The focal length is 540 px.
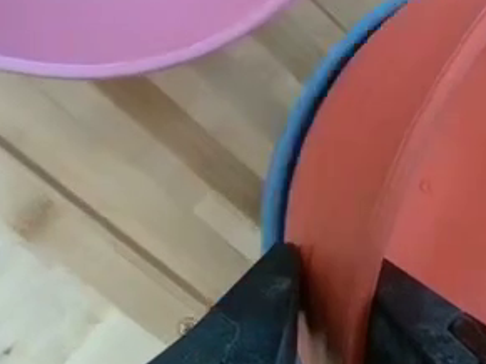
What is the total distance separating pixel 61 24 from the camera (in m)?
0.141

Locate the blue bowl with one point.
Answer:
(291, 155)

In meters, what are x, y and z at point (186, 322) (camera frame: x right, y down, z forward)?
(-0.021, 0.053, 0.206)

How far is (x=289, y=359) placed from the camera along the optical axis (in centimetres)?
7.3

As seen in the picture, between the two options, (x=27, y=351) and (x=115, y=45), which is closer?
(x=115, y=45)

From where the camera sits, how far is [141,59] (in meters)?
0.128

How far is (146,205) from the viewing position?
201mm

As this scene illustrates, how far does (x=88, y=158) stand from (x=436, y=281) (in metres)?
0.126

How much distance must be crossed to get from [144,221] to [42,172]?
3.9 centimetres

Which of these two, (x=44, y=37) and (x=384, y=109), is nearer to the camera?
(x=384, y=109)

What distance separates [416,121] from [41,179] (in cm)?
15.3

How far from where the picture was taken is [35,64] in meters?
0.123

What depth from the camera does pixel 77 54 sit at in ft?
0.422

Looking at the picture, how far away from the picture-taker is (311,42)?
0.208m

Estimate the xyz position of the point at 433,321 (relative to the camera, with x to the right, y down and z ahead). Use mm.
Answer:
(25, 18, 68)

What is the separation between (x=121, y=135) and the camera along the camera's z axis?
198 mm

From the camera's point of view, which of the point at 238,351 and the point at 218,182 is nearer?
the point at 238,351

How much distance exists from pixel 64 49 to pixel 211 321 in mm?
87
